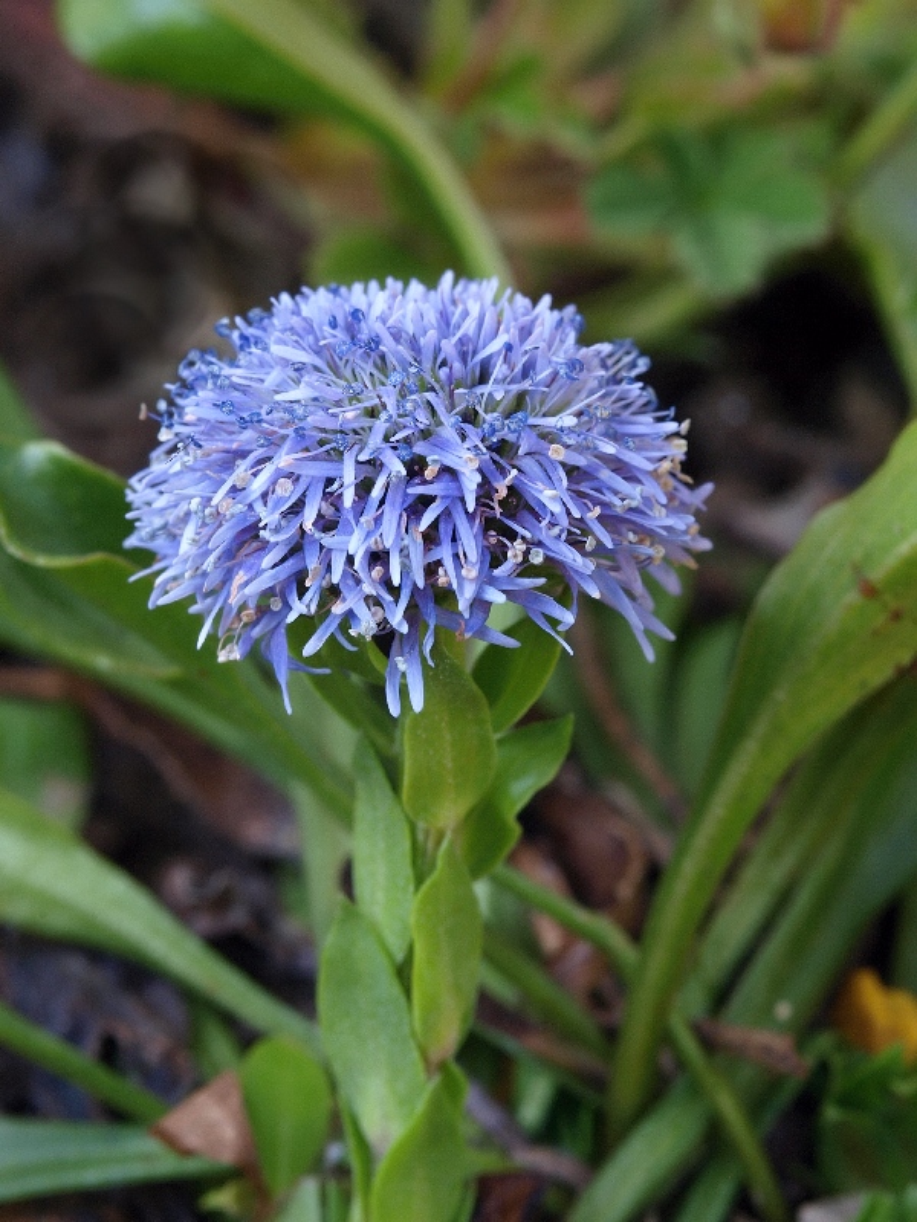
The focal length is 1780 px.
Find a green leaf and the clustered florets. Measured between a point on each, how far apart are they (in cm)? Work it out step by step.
Green leaf: at (367, 1028), depth: about 7.8 cm
Clustered florets: at (411, 475), depth: about 7.2 cm
Difference in the image plane: about 2.4 cm
Depth difference = 7.8 - 7.2 = 0.6 cm
Total distance = sqrt(difference in the image plane^2 + depth difference^2) = sqrt(2.4^2 + 0.6^2) = 2.5 cm
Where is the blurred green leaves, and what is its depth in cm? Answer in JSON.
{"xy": [716, 200], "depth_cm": 12.4}
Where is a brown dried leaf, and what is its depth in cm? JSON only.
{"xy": [755, 1047], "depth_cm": 9.0}
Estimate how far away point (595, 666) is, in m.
0.113
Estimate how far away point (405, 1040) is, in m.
0.078
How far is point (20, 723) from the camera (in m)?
0.111
